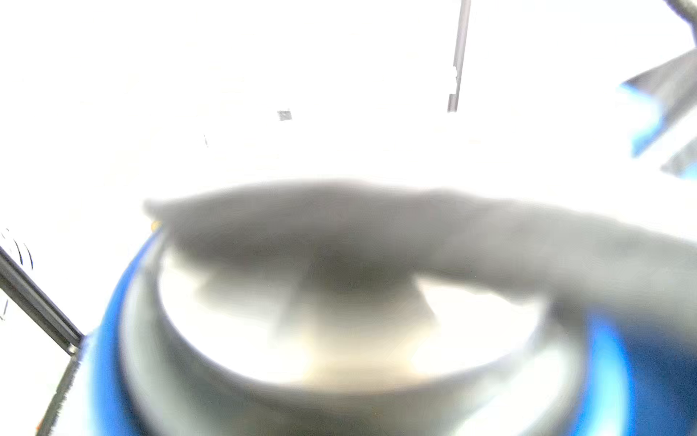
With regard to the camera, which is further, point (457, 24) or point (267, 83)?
point (457, 24)

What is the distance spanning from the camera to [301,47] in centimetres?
59.0

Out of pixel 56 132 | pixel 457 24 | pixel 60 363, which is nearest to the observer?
pixel 56 132

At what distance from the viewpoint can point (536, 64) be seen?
2.111ft

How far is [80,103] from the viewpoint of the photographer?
1.487 ft

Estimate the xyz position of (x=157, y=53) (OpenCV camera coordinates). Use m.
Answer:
(-0.370, -0.306, 0.476)

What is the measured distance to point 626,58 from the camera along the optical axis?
507 millimetres

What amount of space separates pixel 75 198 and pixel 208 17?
443 millimetres

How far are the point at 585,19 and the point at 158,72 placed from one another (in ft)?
3.026

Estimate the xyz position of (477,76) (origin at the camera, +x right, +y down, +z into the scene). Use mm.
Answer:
(426, -436, 788)

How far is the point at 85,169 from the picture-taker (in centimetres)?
49.3

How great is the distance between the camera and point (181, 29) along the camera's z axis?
0.480m

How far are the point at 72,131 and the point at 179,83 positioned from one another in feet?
0.684

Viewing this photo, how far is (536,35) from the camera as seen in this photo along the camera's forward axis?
2.061 feet

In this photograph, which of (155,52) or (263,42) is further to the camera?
(263,42)

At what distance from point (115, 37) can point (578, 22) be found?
96.1 centimetres

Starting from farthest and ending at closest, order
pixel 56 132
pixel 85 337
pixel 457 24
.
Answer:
1. pixel 457 24
2. pixel 85 337
3. pixel 56 132

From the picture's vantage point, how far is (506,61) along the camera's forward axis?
70.5 centimetres

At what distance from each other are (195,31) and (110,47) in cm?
14.9

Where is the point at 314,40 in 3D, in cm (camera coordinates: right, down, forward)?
(-7.7, -41.3, 59.7)

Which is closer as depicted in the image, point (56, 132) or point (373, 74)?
point (56, 132)

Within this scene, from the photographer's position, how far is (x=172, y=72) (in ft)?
1.632

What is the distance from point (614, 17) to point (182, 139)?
0.957 metres
